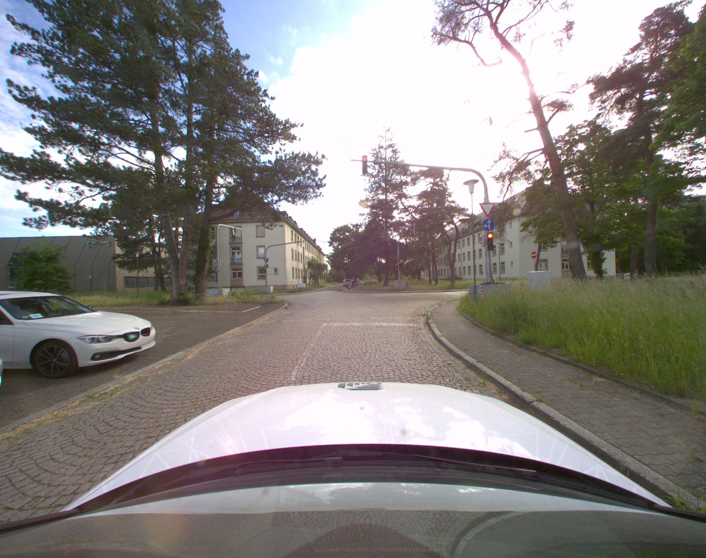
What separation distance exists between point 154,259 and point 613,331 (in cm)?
4368

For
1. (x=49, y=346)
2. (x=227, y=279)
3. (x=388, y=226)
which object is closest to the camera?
(x=49, y=346)

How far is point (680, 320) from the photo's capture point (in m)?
3.84

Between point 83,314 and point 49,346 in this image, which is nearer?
point 49,346

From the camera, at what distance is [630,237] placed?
19.8 m

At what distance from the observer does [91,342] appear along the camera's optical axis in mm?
4823

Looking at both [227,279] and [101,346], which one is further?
[227,279]

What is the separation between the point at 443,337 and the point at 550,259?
1992 inches

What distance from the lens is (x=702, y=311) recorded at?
3.67m

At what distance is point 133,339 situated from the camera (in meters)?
5.42

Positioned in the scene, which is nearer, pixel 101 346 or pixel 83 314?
pixel 101 346

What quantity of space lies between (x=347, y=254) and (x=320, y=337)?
45.7 metres

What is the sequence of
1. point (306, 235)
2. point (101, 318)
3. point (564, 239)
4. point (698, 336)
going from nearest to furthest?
point (698, 336), point (101, 318), point (564, 239), point (306, 235)

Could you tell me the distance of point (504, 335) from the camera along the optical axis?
6.21m

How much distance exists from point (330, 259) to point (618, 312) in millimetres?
50914

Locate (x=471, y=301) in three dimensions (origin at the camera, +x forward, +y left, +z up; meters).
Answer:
(11.16, -4.90, -0.93)

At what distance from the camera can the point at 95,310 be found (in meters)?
6.17

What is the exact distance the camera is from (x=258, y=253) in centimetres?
4599

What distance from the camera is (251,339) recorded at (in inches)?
294

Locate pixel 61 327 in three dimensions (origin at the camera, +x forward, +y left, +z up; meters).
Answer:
(4.82, 5.13, -0.84)

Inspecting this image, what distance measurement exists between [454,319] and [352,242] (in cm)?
4434

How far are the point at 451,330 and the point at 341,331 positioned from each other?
3.13 metres

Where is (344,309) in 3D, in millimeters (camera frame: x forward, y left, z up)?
(13839, 413, -1545)
